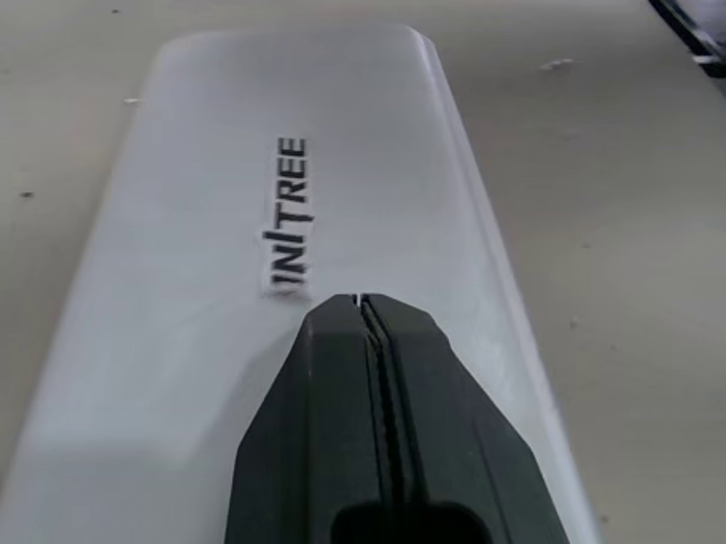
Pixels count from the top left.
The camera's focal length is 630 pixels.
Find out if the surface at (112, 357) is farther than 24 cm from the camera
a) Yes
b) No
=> b) No
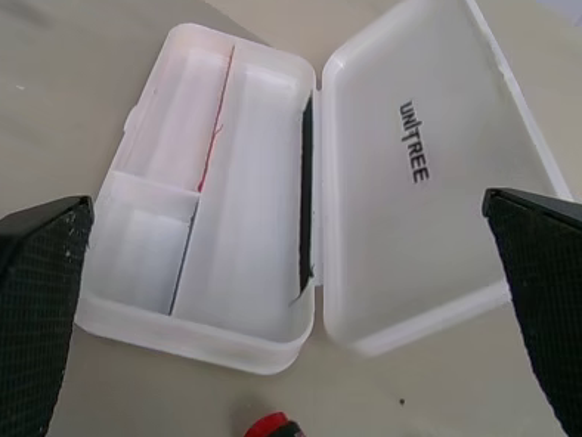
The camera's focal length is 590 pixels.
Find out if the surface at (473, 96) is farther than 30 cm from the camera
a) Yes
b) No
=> b) No
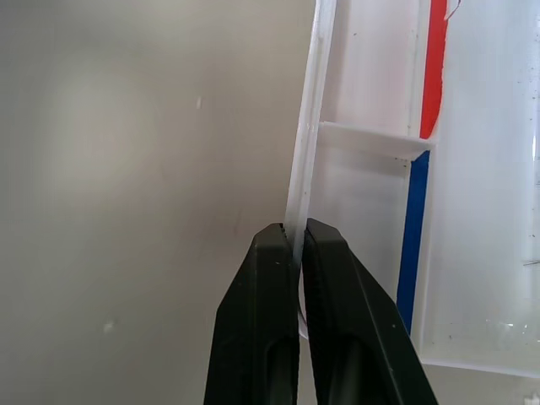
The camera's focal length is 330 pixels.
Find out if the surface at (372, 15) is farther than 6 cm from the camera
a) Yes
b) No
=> a) Yes
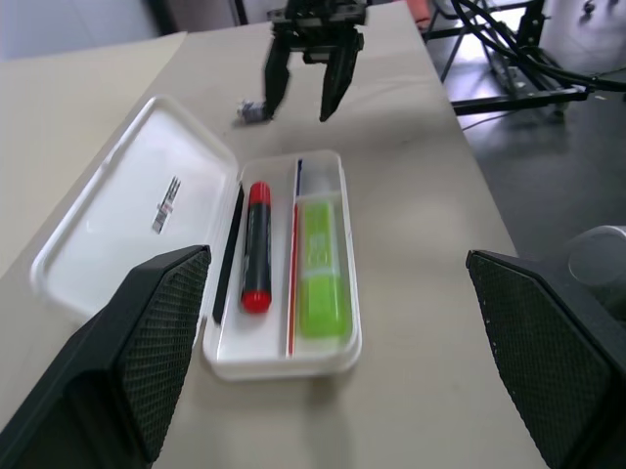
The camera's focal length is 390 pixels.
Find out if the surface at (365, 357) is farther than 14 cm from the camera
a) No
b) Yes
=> b) Yes
